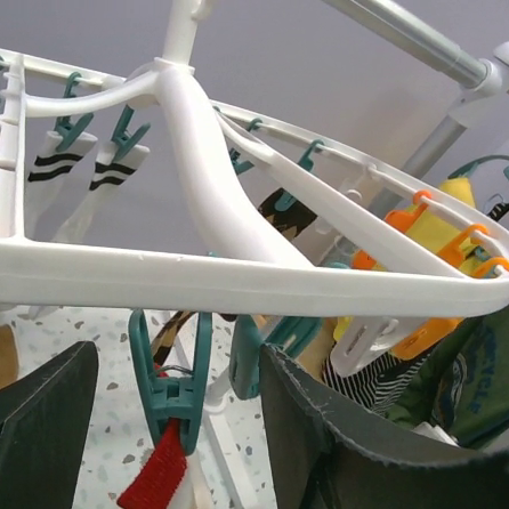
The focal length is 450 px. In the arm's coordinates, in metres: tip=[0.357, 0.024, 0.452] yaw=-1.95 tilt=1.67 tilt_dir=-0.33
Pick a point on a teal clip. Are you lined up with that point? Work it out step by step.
Teal clip: pixel (169, 400)
Where the gripper would land if it went straight down: (176, 350)
Gap right in the image ≈ 0.006 m
Gap up in the image ≈ -0.007 m
Image right, in the arm's axes = (cos(yaw), sin(yaw)) = (cos(-1.95), sin(-1.95)) = (-0.370, -0.929)
Image up, in the arm's axes = (-sin(yaw), cos(yaw)) = (0.929, -0.370)
Move = gap right · image right + gap up · image up = 0.006 · (-0.370, -0.929) + (-0.007) · (0.929, -0.370) = (-0.009, -0.003) m
Target = tip + move = (0.357, 0.024) + (-0.009, -0.003) = (0.348, 0.021) m
Length of the move = √((-0.009)² + (-0.003)²) = 0.009 m
Lined up (within 0.02 m)? 0.009 < 0.02, so yes
